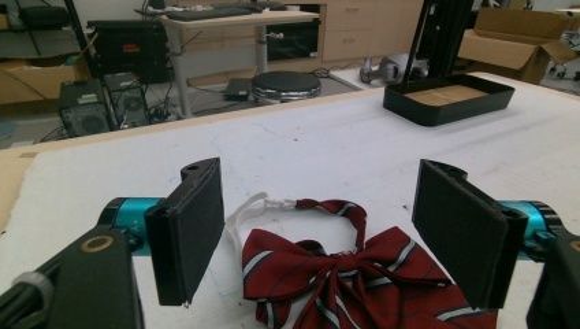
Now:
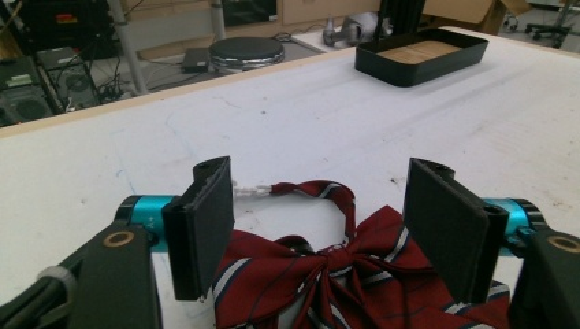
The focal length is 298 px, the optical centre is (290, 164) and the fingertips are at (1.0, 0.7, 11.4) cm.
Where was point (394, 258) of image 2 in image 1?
[396, 269]
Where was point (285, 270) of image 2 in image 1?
[300, 264]
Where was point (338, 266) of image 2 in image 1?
[345, 267]
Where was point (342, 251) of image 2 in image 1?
[350, 256]
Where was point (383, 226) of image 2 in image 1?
[389, 242]
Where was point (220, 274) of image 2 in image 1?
[248, 260]
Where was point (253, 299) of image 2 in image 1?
[273, 282]
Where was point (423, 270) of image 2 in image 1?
[420, 281]
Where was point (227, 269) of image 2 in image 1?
[254, 256]
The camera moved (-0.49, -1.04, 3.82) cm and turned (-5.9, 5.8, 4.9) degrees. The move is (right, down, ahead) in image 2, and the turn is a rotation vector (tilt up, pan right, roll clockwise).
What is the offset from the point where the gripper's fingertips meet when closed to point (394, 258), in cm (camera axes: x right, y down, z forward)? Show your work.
Match in image 1: (396, 269)
Lens distortion: small
Corrected for the turn = (396, 269) rotated by (5.9, -5.8, -4.9) degrees = (367, 225)
Parallax in y = 225 − 258 = -33 px
Pixels from centre = 225 − 164 = 61 px
Depth = (focal length × move down − pixels from centre × move ahead) / parallax = (298 × (-1.04) − 61 × 3.82) / (-33) = (-309.92 − 233.02) / (-33) = -542.94 / (-33) = 16.5 cm
Right of the camera = (x − centre x) × depth / focal length = (394 − 290) × 16.5 / 298 = 5.8 cm
Down from the camera = (y − centre y) × depth / focal length = (258 − 164) × 16.5 / 298 = 5.2 cm
Offset = (right, down, depth) − fingertips = (5.8, 5.2, 16.5) − (1.0, 0.7, 11.4) = (4.8, 4.5, 5.1) cm
Between the fingers? no
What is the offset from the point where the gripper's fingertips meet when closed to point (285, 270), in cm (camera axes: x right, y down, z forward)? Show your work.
Match in image 1: (300, 264)
Lens distortion: small
Corrected for the turn = (300, 264) rotated by (5.9, -5.8, -4.9) degrees = (277, 231)
Parallax in y = 231 − 270 = -39 px
Pixels from centre = 231 − 164 = 67 px
Depth = (focal length × move down − pixels from centre × move ahead) / parallax = (298 × (-1.04) − 67 × 3.82) / (-39) = (-309.92 − 255.94) / (-39) = -565.86 / (-39) = 14.5 cm
Right of the camera = (x − centre x) × depth / focal length = (285 − 290) × 14.5 / 298 = -0.2 cm
Down from the camera = (y − centre y) × depth / focal length = (270 − 164) × 14.5 / 298 = 5.2 cm
Offset = (right, down, depth) − fingertips = (-0.2, 5.2, 14.5) − (1.0, 0.7, 11.4) = (-1.2, 4.5, 3.1) cm
Between the fingers? no
